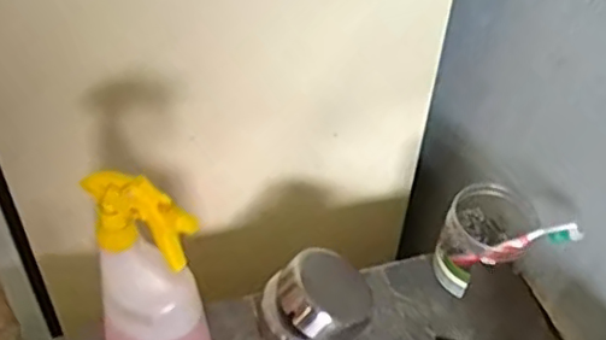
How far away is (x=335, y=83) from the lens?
0.761 meters

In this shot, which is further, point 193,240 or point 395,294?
point 193,240

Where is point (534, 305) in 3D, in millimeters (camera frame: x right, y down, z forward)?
(248, 145, 763)

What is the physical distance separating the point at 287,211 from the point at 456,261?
0.237 meters

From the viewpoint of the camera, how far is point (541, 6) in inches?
27.10

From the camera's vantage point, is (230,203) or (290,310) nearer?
(290,310)

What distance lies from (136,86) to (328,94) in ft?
0.676

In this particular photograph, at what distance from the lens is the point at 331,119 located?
0.795 metres

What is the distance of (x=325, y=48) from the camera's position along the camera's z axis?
2.398ft

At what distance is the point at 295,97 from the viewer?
763mm

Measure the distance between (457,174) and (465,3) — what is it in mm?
207

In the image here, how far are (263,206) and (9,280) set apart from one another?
0.299 metres

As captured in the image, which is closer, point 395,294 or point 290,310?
point 290,310

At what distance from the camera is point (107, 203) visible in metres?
0.549

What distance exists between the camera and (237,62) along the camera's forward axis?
0.713m

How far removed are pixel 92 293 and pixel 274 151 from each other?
9.82 inches

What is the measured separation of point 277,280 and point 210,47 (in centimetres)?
24.0

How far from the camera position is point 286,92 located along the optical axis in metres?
0.755

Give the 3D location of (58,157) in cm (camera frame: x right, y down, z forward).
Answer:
(-27.7, -1.4, 80.5)

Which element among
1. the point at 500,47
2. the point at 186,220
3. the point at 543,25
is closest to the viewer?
the point at 186,220

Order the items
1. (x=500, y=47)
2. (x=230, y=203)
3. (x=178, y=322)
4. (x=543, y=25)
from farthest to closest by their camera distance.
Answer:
(x=230, y=203)
(x=500, y=47)
(x=543, y=25)
(x=178, y=322)

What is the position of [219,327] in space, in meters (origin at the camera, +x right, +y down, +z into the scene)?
(-0.086, 0.162, 0.733)

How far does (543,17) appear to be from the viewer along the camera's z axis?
2.260 ft
